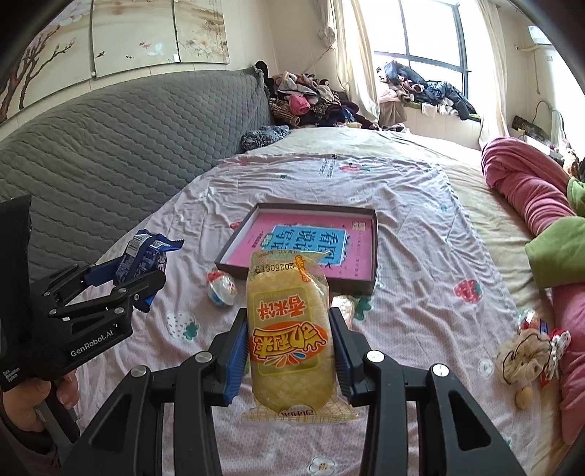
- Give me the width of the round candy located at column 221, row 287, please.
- About 5.0 cm, judging by the image.
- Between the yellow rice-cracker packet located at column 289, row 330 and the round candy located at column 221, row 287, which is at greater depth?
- The more distant is the round candy.
